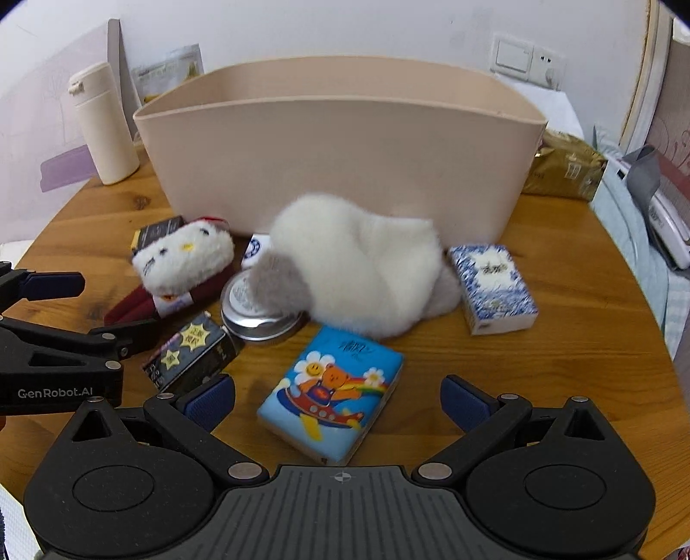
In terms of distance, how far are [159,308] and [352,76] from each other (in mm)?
296

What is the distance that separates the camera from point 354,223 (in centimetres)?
16.4

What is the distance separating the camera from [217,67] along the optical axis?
0.497 meters

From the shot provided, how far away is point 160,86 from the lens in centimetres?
34.4

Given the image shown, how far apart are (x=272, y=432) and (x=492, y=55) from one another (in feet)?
2.291

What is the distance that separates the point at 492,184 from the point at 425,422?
144 mm

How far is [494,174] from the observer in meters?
0.166

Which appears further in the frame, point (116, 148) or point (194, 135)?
point (116, 148)

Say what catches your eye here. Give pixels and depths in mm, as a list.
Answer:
- gold packet (565, 168): 267 mm
- black star-printed box (194, 353): 159 mm
- beige bin (345, 160): 170 mm
- blue-patterned box (492, 289): 186 mm
- round tin (255, 310): 180 mm
- blue cartoon tissue pack (332, 392): 147 mm

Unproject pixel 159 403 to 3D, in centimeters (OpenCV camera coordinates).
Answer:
(-5.3, 2.9, 7.9)

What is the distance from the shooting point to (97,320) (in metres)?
0.200

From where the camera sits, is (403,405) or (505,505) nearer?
(505,505)

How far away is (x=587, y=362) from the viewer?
173 mm

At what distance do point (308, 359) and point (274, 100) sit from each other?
13.7 cm

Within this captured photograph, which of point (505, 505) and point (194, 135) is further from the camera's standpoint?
point (194, 135)

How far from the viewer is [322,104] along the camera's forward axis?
141 millimetres

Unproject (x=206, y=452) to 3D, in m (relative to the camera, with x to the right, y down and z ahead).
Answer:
(-0.030, 0.033, 0.061)

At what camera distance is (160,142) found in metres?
0.170
